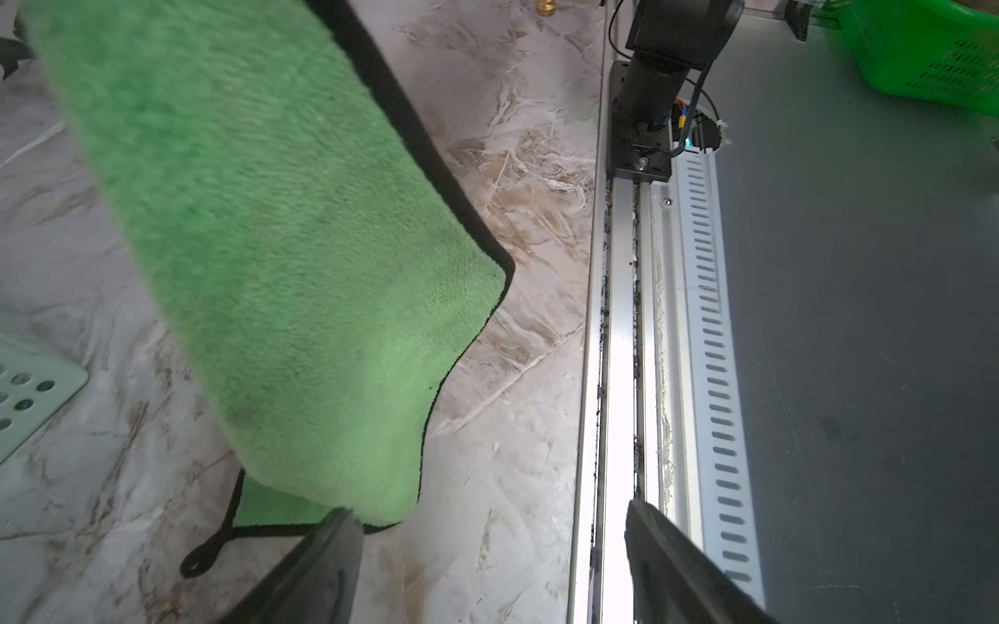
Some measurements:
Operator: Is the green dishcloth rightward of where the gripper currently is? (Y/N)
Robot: N
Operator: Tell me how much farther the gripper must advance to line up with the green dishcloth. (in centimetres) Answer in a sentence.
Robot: Moving straight along its axis, the tool tip reaches the level of the green dishcloth after 3.4 centimeters.
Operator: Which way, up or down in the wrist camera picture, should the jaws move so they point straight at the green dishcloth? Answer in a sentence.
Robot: To face the green dishcloth head-on, the arm should shift in its camera frame up.
